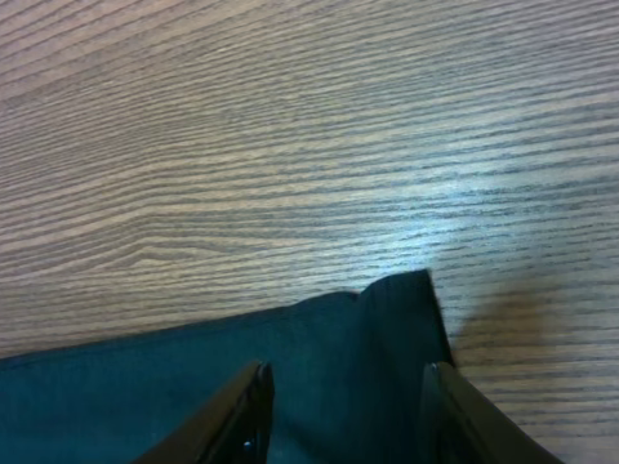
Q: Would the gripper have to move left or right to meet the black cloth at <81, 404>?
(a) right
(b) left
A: (b) left
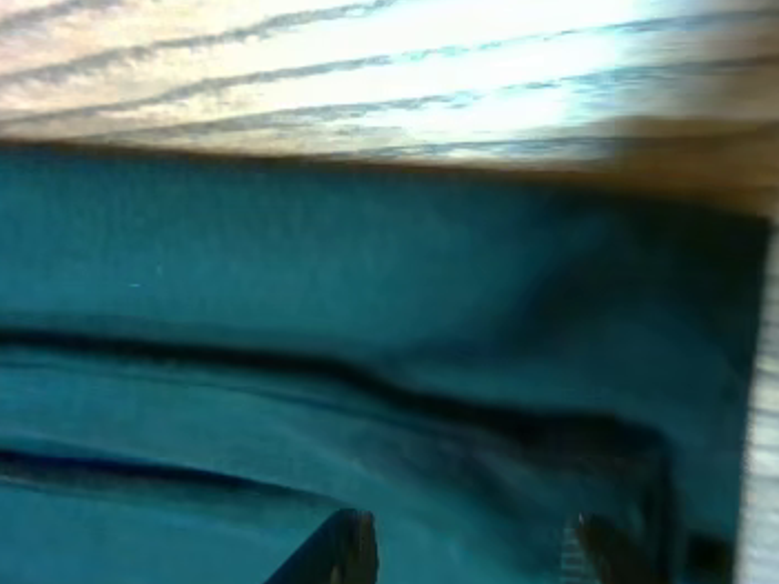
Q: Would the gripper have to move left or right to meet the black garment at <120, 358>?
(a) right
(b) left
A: (b) left
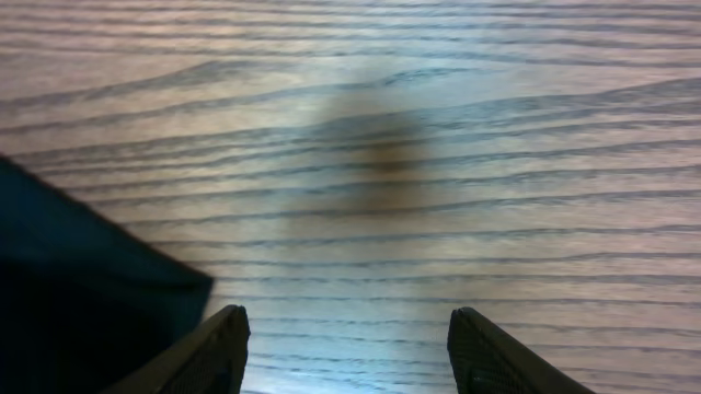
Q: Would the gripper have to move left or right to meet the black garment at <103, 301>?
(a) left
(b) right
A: (a) left
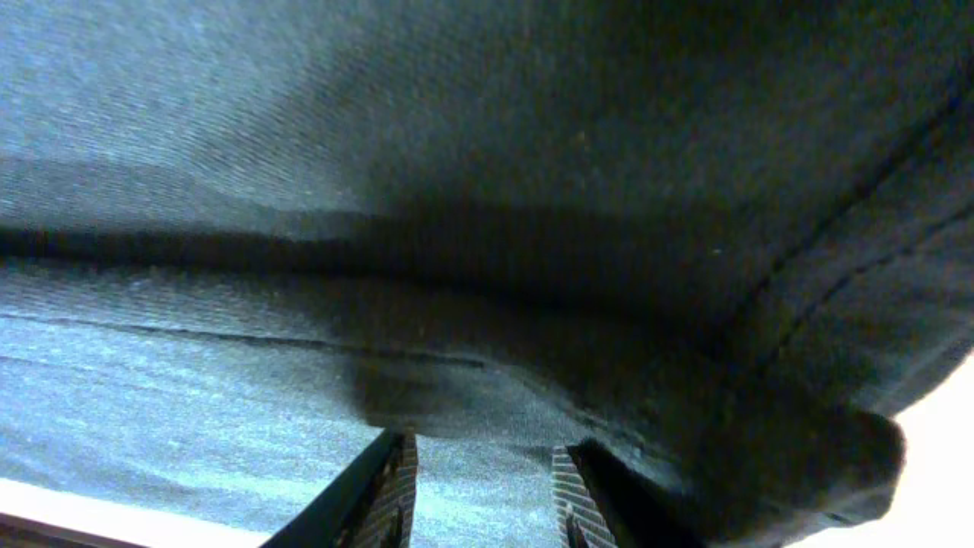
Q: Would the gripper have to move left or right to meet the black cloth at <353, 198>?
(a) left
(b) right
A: (a) left
